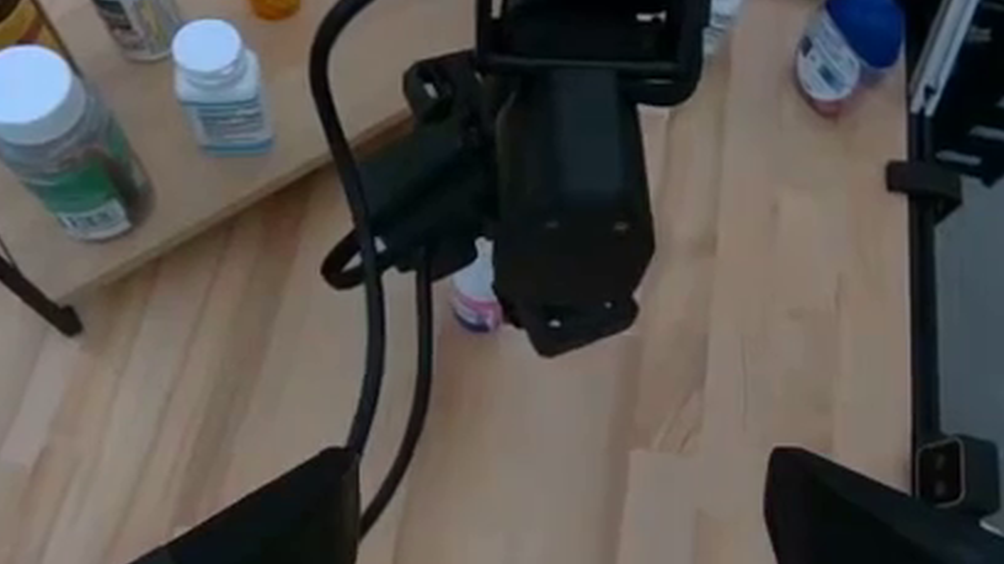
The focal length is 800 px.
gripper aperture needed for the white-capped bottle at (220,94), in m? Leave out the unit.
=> 0.049
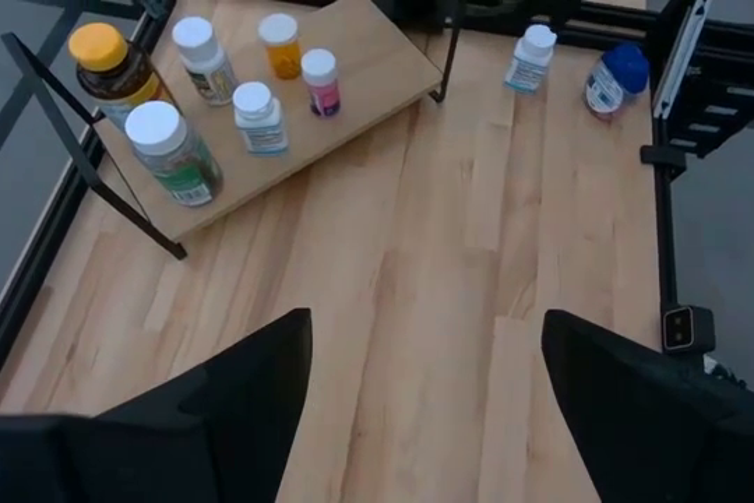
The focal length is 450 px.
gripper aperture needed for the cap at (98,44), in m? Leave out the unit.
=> 0.047
